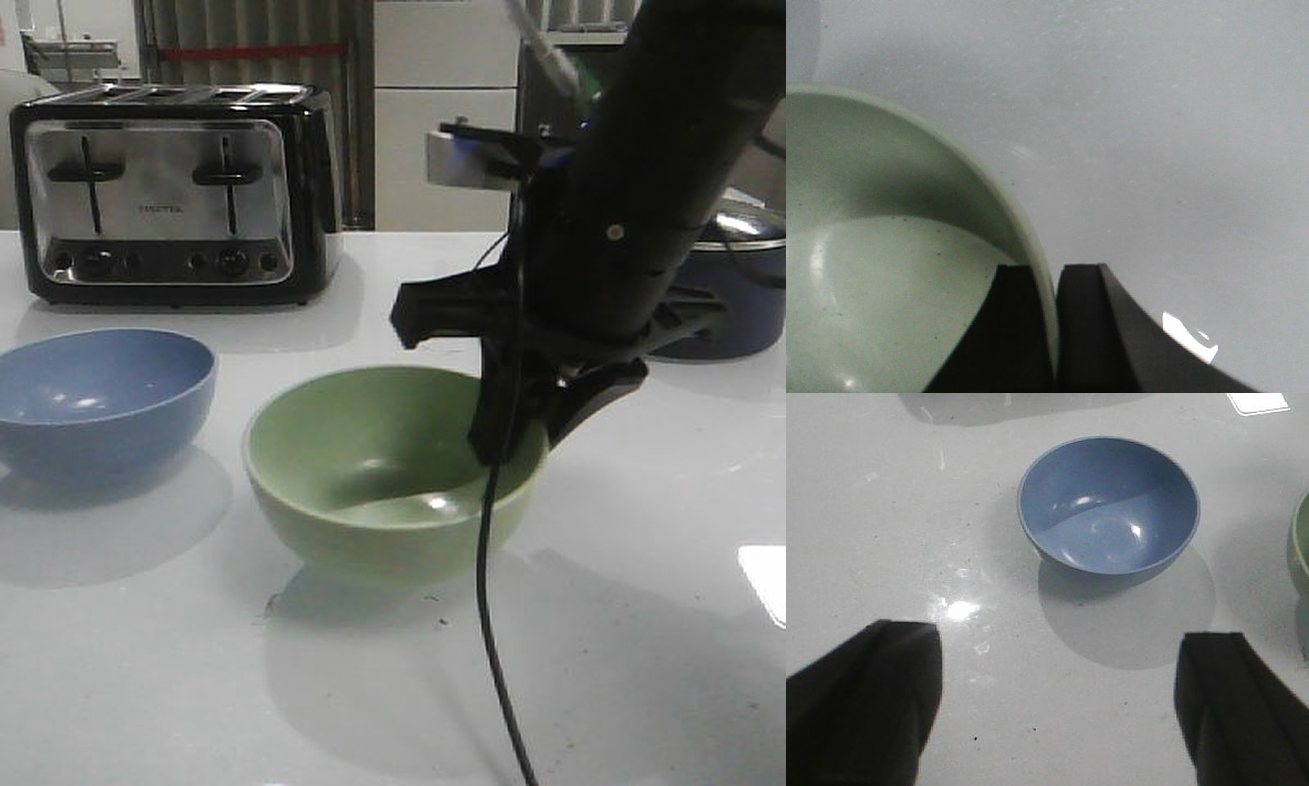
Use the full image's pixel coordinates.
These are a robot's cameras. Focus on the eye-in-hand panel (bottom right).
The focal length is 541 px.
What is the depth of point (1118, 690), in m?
0.368
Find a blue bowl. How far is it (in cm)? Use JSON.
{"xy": [1109, 507], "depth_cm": 45.8}
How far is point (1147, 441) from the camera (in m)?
0.518
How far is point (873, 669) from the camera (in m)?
0.095
